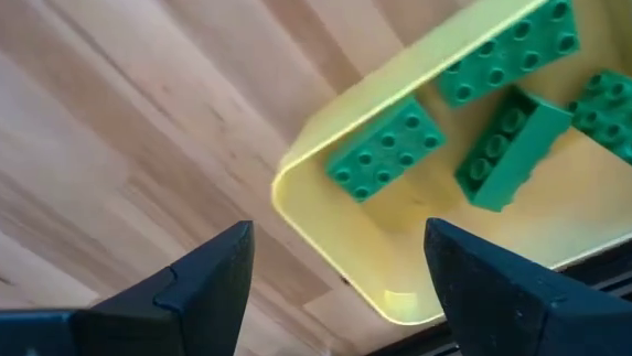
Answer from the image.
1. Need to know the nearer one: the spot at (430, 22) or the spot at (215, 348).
Comparing the spot at (430, 22) and the spot at (215, 348), the smaller distance from the camera belongs to the spot at (215, 348).
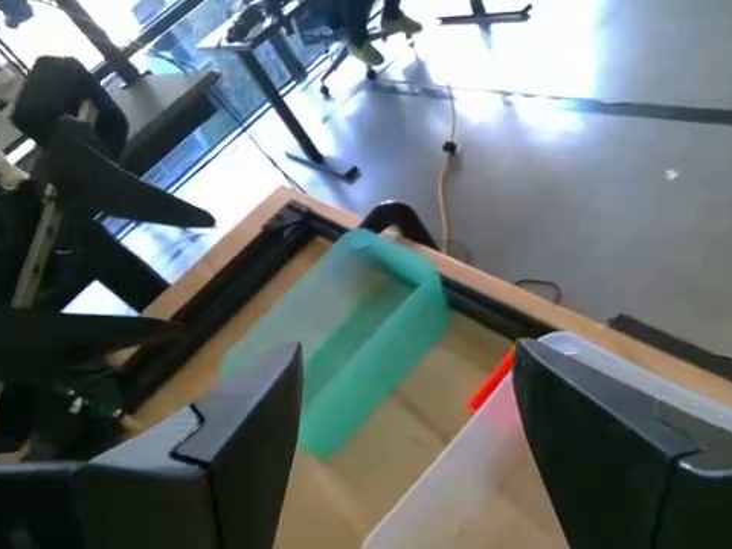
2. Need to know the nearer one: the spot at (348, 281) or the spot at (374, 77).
Comparing the spot at (348, 281) and the spot at (374, 77), the smaller distance from the camera belongs to the spot at (348, 281).
